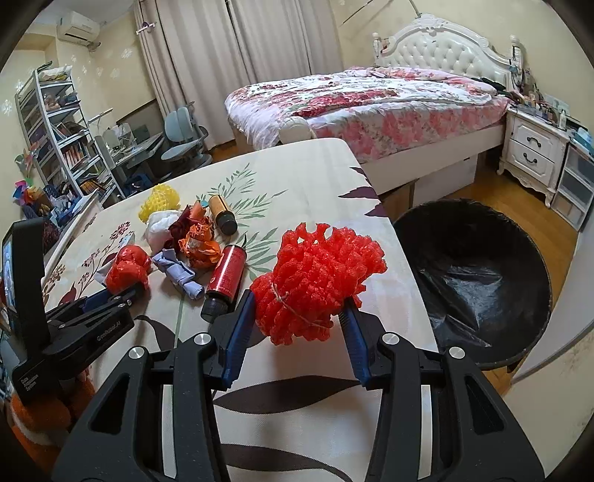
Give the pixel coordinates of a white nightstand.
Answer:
(535, 148)

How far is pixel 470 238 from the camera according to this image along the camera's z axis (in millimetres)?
322

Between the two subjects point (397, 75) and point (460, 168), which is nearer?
point (460, 168)

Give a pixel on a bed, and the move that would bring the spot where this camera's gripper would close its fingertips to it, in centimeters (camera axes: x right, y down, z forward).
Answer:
(371, 100), offset (27.2, -55.0, 57.5)

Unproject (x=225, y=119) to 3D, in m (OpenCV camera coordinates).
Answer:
(-0.918, -1.524, 2.529)

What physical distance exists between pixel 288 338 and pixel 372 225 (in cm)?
15.5

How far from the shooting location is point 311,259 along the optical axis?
108 millimetres

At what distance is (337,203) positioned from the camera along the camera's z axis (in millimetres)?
259

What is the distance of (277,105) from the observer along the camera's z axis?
77.2 cm

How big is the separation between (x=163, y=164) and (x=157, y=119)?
2.004 feet

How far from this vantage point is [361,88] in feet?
2.857

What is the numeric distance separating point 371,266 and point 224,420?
0.454 feet

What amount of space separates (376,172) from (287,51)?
2600 millimetres

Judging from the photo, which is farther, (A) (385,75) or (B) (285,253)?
(A) (385,75)

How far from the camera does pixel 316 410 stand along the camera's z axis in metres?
0.113

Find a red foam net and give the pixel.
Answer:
(316,278)

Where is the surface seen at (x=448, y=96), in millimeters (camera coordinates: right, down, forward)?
(745, -705, 784)

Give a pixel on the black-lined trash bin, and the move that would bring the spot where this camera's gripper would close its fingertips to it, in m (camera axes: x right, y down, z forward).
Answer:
(479,282), offset (0.304, 0.036, 0.162)

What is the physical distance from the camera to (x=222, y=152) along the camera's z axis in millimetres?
2614

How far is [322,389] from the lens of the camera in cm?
12.3
